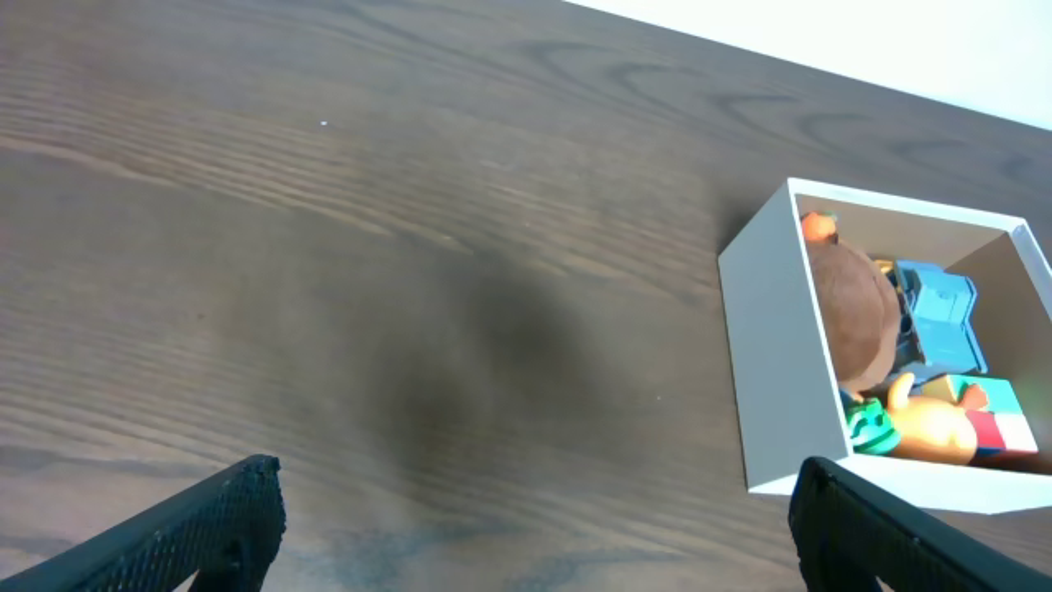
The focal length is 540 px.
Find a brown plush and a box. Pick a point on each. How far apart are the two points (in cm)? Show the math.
Brown plush: at (852, 286), depth ≈ 32.8 cm
Box: at (980, 244), depth ≈ 38.8 cm
Offset in the image plane ≈ 13.6 cm
Depth offset = 38.8 − 32.8 = 6.0 cm
Total distance = √(offset in the image plane² + depth offset²) = √(13.6² + 6.0²) = 14.9 cm
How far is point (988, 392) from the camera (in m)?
0.355
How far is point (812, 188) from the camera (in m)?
0.354
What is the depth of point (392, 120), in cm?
45.1
